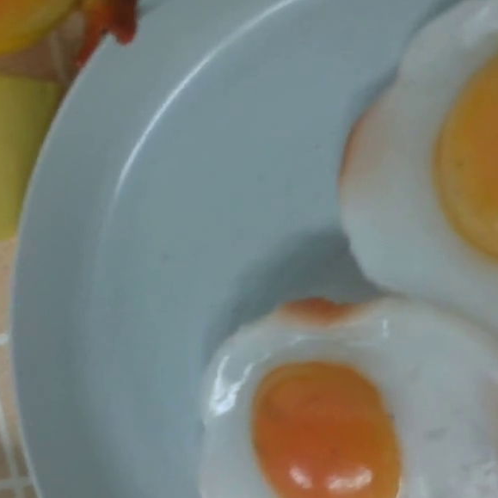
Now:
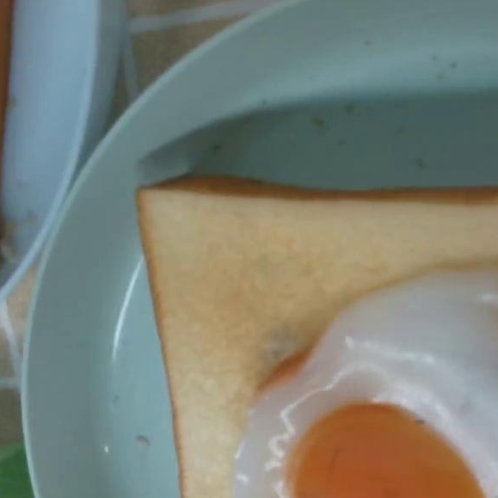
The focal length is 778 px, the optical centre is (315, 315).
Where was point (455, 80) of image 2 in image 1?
out of view
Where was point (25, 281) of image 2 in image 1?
out of view
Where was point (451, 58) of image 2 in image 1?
out of view
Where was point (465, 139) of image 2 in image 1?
out of view
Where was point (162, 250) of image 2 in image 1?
out of view
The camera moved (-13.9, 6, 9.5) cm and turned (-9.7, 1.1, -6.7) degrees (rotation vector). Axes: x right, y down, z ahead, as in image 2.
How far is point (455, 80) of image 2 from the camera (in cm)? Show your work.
Match in image 1: out of view, so can't triangulate
Depth by eye: about 13.8 cm
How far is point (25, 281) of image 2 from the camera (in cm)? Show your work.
Match in image 1: out of view, so can't triangulate
Depth by eye: about 19.2 cm
